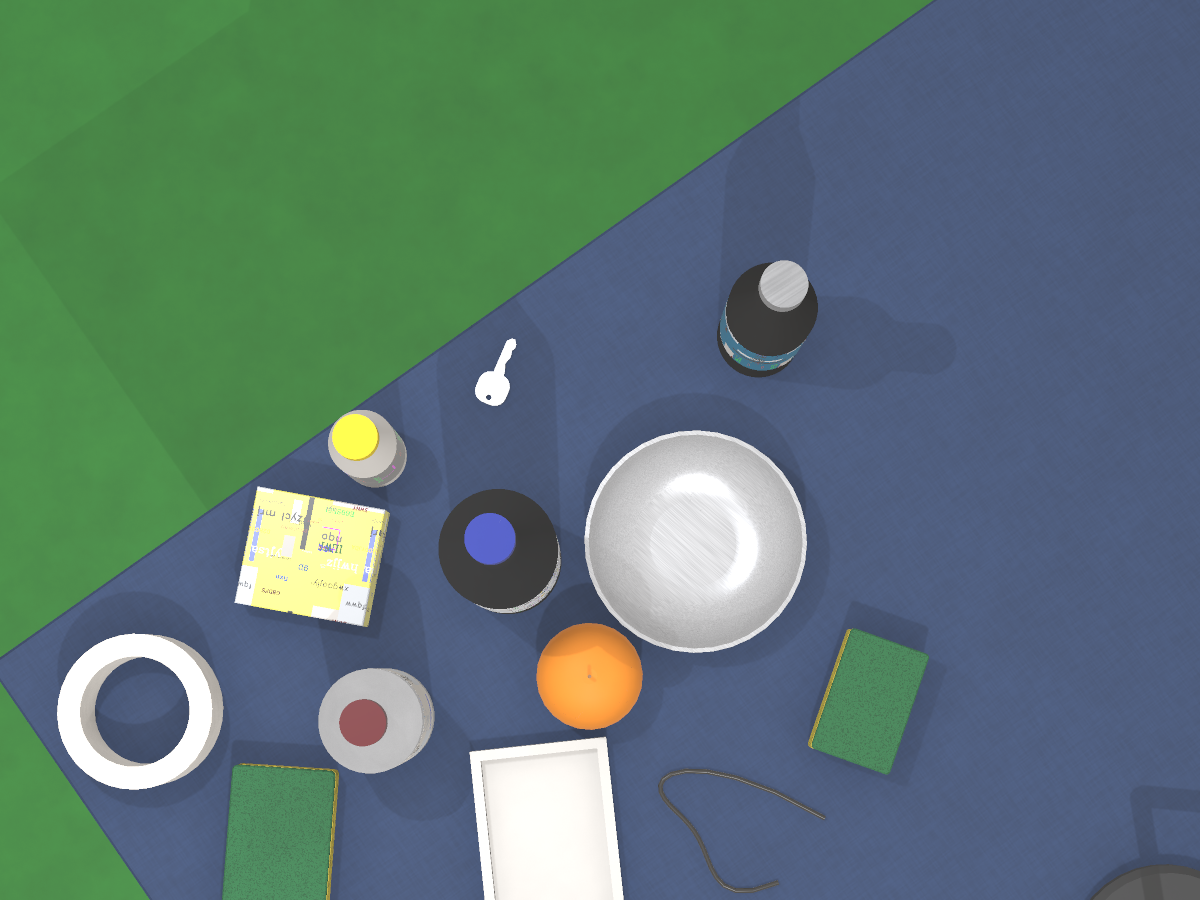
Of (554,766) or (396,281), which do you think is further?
(396,281)

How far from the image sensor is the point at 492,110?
100.74 inches

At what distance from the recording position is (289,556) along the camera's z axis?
5.294 feet

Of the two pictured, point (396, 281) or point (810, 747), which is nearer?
point (810, 747)

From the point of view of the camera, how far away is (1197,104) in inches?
66.40

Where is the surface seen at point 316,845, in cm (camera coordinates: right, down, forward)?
(-19.8, 27.6, 160.6)

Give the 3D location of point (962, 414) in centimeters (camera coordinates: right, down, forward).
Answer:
(26.2, -2.6, 166.5)

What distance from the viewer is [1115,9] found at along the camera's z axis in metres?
1.693

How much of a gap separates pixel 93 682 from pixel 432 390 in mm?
316

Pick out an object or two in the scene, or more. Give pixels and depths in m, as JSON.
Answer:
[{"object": "key", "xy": [496, 379], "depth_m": 1.663}]

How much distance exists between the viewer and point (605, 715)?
1588 millimetres

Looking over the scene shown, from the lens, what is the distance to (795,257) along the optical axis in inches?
65.95

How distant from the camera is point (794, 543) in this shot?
1627 mm

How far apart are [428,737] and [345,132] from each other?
1098 mm

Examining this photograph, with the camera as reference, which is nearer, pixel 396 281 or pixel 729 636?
pixel 729 636

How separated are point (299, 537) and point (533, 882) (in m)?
0.295

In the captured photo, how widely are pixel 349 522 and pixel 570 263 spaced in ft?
0.816

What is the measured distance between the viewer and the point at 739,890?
1.630 metres
